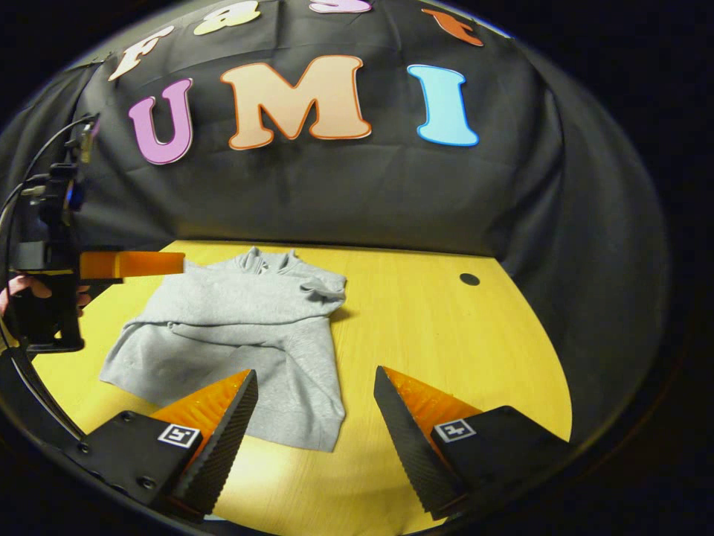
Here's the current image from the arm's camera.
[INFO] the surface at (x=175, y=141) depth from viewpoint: 45 cm.
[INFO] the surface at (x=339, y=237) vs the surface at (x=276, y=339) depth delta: 32 cm.
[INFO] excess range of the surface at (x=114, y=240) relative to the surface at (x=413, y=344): 17 cm.
